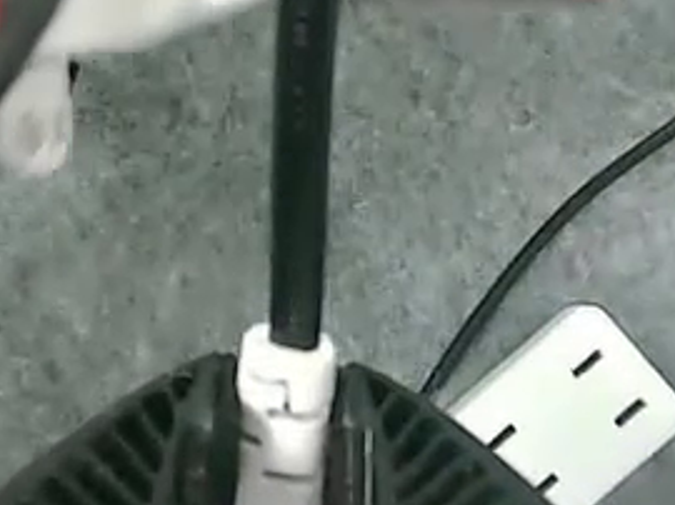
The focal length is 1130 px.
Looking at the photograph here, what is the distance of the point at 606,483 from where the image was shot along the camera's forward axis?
22.0cm

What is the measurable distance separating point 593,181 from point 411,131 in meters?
0.040

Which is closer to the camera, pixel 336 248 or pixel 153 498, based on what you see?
pixel 153 498

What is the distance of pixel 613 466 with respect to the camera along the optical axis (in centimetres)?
22.0

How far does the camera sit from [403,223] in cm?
24.0

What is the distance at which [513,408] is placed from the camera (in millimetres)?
221

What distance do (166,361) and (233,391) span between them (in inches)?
4.53

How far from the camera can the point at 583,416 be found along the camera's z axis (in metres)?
0.219

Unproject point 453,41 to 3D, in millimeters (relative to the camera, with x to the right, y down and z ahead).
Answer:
(25, -46, 244)

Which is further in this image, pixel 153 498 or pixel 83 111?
pixel 83 111

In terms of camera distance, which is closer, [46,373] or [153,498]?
[153,498]

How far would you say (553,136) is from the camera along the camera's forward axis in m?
0.243

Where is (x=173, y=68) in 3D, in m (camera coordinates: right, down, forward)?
(-0.035, -0.039, 0.241)

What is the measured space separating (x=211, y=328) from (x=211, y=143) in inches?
1.54

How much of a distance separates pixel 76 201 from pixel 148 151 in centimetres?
1.8

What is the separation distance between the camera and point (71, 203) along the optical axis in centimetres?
23.8

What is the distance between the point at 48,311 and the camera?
236mm

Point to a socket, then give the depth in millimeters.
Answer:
[568,416], 220 millimeters
